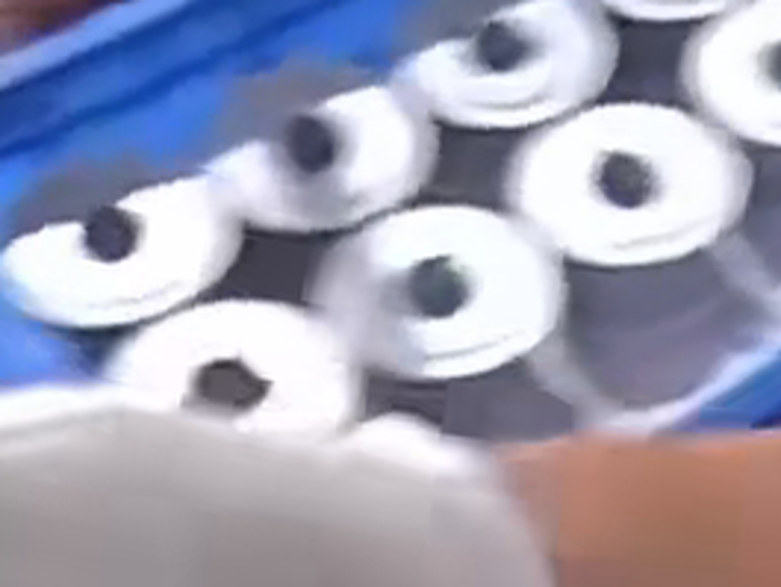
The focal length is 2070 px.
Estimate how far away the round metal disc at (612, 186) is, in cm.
82.8
